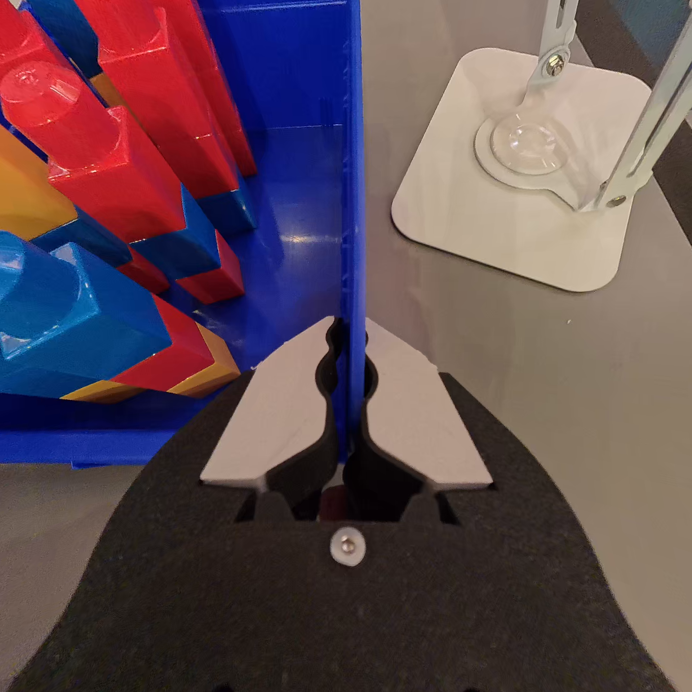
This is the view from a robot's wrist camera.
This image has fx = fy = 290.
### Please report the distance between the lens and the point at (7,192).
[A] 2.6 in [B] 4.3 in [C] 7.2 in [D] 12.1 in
[B] 4.3 in

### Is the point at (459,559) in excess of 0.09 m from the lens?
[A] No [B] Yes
[A] No

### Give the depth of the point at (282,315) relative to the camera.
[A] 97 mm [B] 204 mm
[B] 204 mm

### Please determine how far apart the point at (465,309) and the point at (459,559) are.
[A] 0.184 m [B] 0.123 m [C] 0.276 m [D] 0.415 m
[A] 0.184 m

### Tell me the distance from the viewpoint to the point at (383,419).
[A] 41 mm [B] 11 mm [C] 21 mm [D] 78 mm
[D] 78 mm

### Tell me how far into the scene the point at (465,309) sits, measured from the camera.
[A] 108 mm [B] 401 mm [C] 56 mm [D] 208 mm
[D] 208 mm

